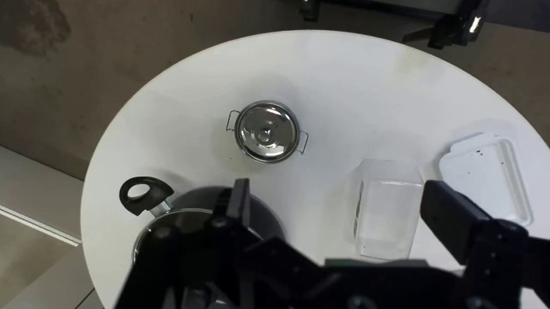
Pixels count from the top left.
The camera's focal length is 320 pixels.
### Of the spot at pixel (x=64, y=268) and the spot at pixel (x=378, y=79), which sits deeper in the scene?
spot at pixel (x=64, y=268)

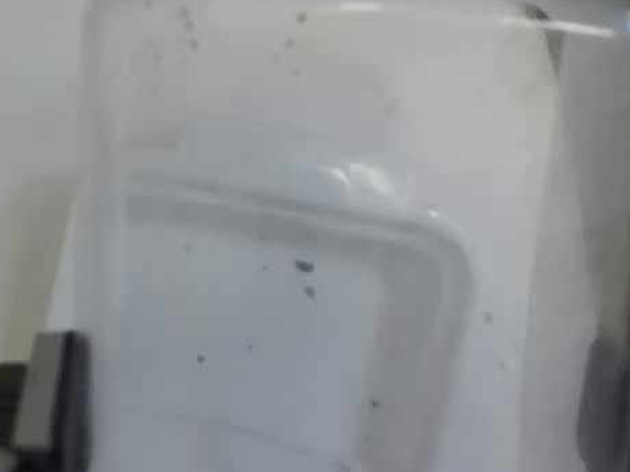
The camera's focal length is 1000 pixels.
### Of the spot at pixel (x=248, y=215) and the spot at pixel (x=33, y=12), which sits deeper in the scene?
spot at pixel (x=33, y=12)

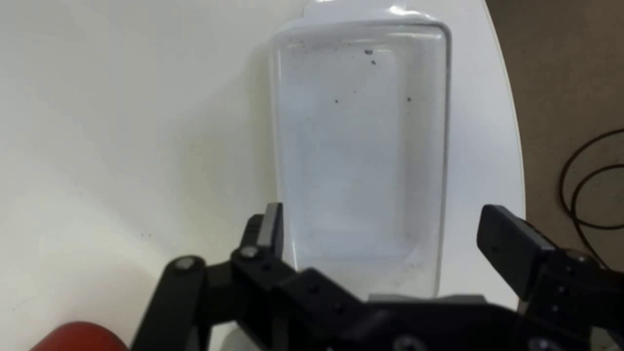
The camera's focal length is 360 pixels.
### Of the spot at pixel (x=62, y=192) and the spot at pixel (x=394, y=62), which sits deeper in the scene?
spot at pixel (x=62, y=192)

